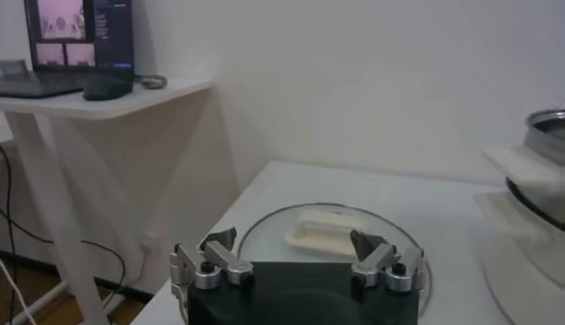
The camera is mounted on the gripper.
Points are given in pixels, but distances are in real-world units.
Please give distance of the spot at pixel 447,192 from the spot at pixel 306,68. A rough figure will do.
41 cm
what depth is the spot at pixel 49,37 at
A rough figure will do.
79 cm
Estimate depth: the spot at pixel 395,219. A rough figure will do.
52 cm
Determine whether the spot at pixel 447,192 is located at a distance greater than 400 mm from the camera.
Yes
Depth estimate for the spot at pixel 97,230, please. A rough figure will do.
113 cm
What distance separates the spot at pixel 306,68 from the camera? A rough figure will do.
67 cm
